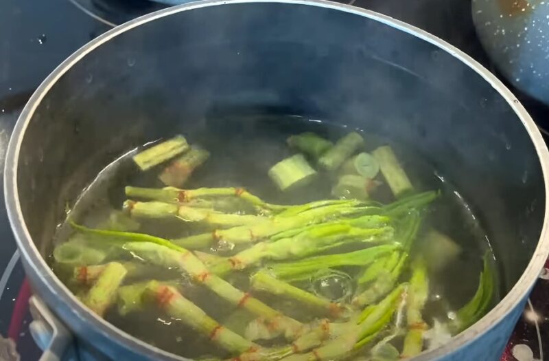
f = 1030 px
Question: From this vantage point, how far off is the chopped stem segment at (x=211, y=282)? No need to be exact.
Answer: Around 45cm

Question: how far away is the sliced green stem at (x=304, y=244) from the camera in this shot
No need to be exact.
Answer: Around 47cm

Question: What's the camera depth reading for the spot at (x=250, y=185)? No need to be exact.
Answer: Around 51cm

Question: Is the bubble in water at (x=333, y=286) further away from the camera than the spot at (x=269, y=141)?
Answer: No

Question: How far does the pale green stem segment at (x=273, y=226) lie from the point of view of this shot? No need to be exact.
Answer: Around 48cm

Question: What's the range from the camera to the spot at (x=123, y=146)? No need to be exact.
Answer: Around 52cm

